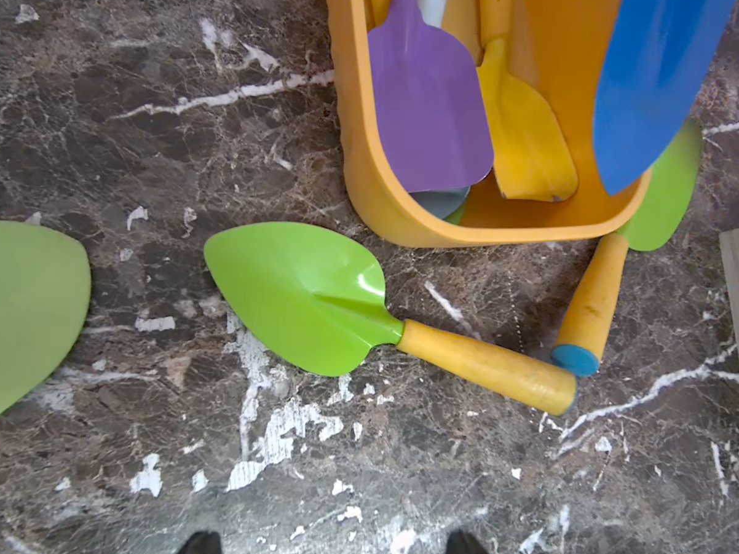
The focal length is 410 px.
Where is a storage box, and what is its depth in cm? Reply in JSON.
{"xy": [564, 20], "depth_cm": 24.3}
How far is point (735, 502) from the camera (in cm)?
31.5
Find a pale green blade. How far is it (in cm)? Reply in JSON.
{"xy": [650, 227], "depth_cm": 29.7}
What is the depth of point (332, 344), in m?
0.23
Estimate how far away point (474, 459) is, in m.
0.25
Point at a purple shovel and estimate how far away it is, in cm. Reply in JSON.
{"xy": [433, 123], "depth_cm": 22.1}
